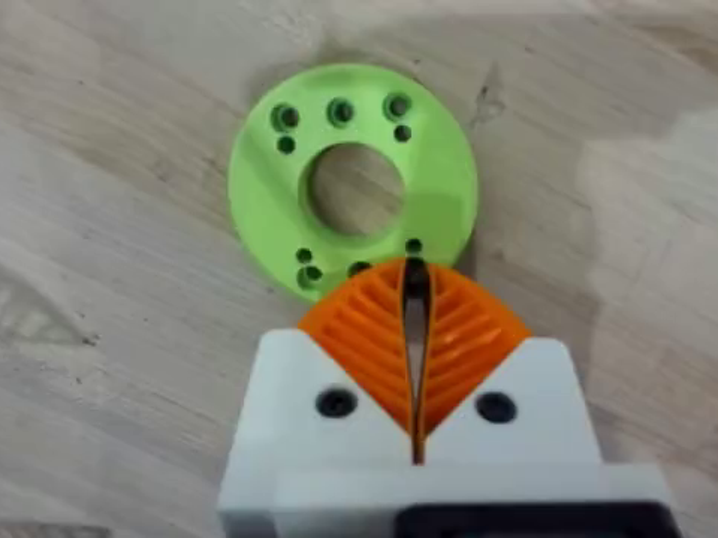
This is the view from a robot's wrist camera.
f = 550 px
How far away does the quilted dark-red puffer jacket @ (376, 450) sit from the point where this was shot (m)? No quilted dark-red puffer jacket in view
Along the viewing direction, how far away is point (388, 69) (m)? 0.197
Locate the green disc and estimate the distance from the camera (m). (349, 189), 0.210 metres
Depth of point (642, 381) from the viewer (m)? 0.220
